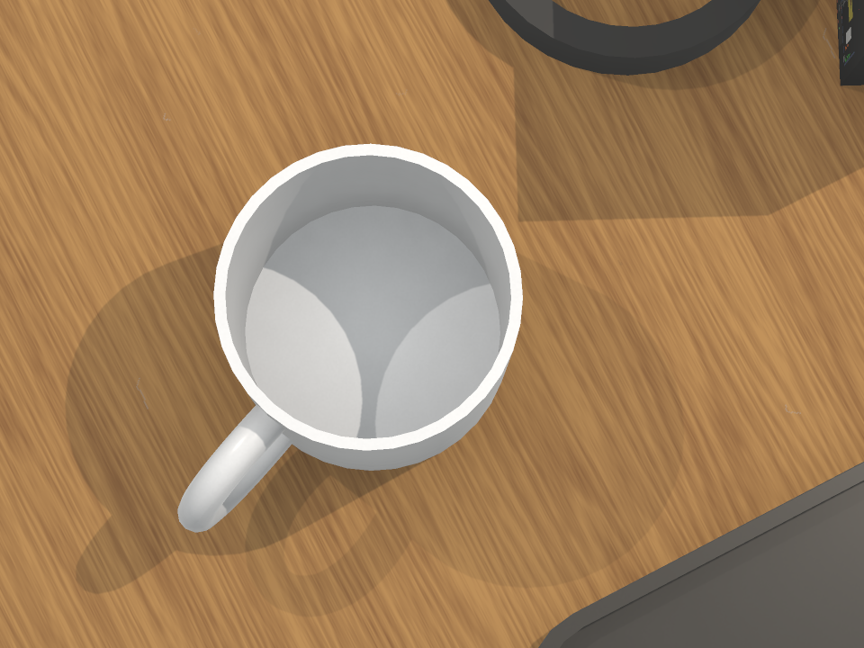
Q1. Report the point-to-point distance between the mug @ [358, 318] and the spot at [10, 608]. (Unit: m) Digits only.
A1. 0.130

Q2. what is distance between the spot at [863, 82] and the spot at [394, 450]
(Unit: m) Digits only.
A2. 0.191

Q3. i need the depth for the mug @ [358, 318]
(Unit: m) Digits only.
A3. 0.762

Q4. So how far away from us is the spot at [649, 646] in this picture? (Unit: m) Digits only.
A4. 0.753

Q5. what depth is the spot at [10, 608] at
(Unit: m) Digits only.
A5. 0.756

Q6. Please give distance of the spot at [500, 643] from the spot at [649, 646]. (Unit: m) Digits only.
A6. 0.042

